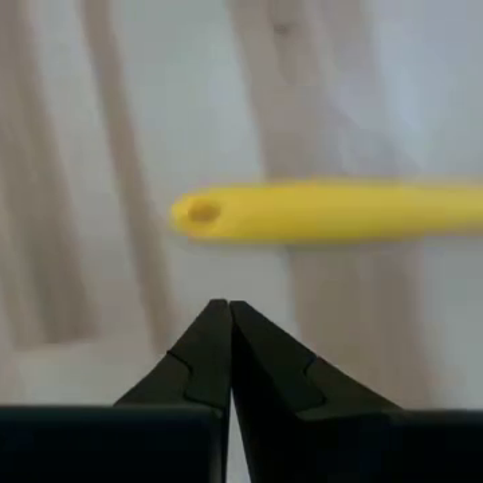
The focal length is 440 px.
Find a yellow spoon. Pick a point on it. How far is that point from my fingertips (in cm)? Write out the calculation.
Where the fingertips would meet: at (231, 317), depth ≈ 10.9 cm
Yellow spoon: at (326, 209), depth ≈ 12.3 cm
Ahead = object depth - fingertip depth = 12.3 - 10.9 = 1.4 cm
Right of the fingertips ≈ 2.8 cm
Down from the fingertips ≈ -2.8 cm
Distance = √(ahead² + right² + down²) = √(1.4² + 2.8² + (-2.8)²) = 4.2 cm
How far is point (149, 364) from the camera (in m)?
0.136
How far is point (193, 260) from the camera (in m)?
0.134
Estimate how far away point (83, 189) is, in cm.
13.5
